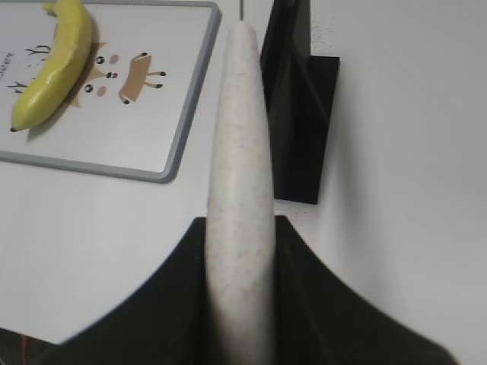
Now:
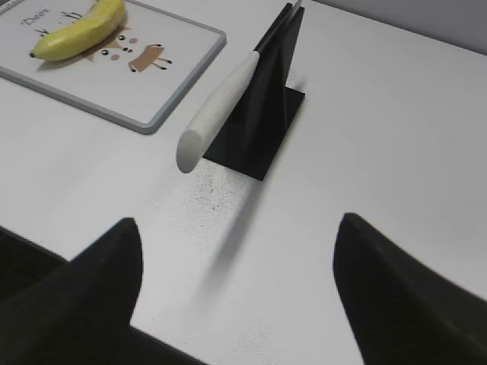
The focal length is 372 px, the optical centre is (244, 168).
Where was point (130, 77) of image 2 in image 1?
[125, 113]
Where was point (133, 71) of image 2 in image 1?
[126, 102]
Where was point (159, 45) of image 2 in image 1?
[144, 54]
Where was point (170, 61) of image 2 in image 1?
[163, 73]
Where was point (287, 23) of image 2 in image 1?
[291, 7]
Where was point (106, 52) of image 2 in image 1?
[90, 87]
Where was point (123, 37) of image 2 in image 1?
[102, 59]
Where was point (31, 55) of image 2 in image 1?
[12, 130]
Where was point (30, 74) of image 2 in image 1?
[21, 148]
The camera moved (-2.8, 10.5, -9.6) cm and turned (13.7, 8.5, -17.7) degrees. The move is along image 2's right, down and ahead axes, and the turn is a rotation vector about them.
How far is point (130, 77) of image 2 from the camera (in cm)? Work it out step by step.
In image 1: (125, 113)
Lens distortion: small
With the camera's turn undone = (125, 113) rotated by (-13.7, -8.5, 17.7) degrees = (74, 157)
Disparity in y = 157 - 77 = 80 px
Pixels from centre = 157 - 168 = -11 px
Depth = (focal length × move down - pixels from centre × move ahead) / disparity = (372 × 10.5 - (-11) × (-9.6)) / 80 = (3906 - 105.6) / 80 = 3800.4 / 80 = 47.5 cm
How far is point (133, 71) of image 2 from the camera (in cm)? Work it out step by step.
In image 1: (126, 102)
Lens distortion: small
With the camera's turn undone = (126, 102) rotated by (-13.7, -8.5, 17.7) degrees = (80, 147)
Disparity in y = 147 - 71 = 76 px
Pixels from centre = 147 - 168 = -21 px
Depth = (focal length × move down - pixels from centre × move ahead) / disparity = (372 × 10.5 - (-21) × (-9.6)) / 76 = (3906 - 201.6) / 76 = 3704.4 / 76 = 48.7 cm
